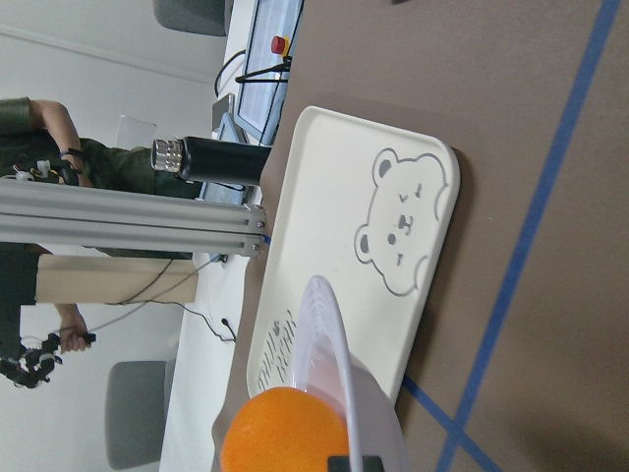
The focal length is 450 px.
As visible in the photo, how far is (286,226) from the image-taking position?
21.81 inches

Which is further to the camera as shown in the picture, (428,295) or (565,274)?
(428,295)

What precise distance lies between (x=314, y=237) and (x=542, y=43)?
11.20 inches

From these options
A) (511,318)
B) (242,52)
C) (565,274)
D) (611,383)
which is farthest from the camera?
(242,52)

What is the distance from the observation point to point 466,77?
32.2 centimetres

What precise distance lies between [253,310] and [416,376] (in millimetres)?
322

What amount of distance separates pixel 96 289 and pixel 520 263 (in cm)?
116.0

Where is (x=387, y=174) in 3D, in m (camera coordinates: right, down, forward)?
(0.063, -0.051, 0.389)

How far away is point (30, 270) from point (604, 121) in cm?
124.2

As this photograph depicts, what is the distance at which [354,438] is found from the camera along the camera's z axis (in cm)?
15.5

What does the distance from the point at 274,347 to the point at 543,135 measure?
1.309 feet

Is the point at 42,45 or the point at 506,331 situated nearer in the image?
the point at 506,331

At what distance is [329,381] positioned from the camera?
21.2 centimetres

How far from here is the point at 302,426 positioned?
0.177 m

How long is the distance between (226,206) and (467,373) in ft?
1.243

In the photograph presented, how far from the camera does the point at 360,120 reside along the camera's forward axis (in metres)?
0.416

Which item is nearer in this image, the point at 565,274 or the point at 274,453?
the point at 274,453

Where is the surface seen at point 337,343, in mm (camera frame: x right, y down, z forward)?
(10, 48, 197)

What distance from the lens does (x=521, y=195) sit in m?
0.277

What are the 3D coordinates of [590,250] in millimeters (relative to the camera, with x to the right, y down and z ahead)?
(145, 8, 238)

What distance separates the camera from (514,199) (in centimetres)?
28.1

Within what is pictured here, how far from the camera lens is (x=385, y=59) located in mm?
406

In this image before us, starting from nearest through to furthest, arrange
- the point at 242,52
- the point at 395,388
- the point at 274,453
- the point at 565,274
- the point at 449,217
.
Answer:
the point at 274,453 < the point at 565,274 < the point at 449,217 < the point at 395,388 < the point at 242,52
